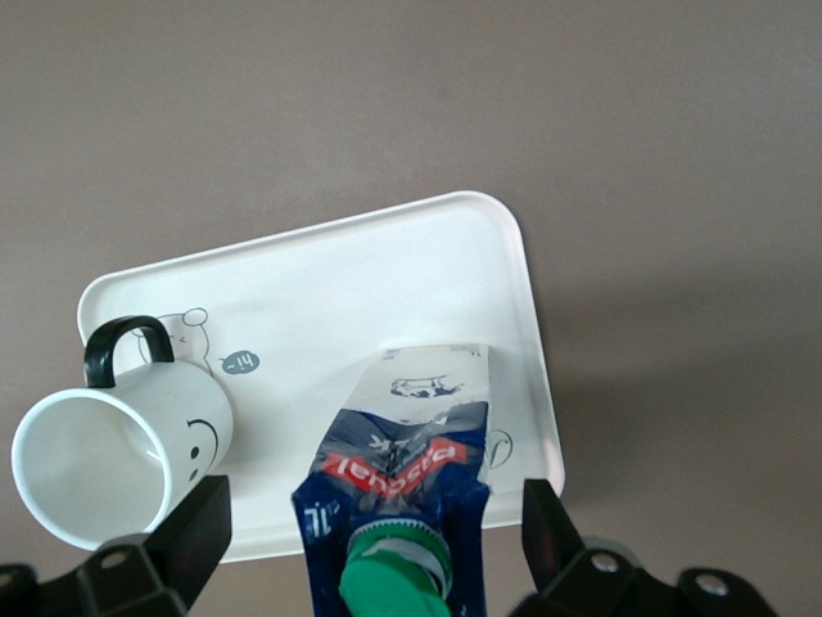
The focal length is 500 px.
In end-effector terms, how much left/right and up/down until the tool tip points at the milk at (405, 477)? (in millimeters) right 8 mm and up 9 mm
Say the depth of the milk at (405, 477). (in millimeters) 154 mm
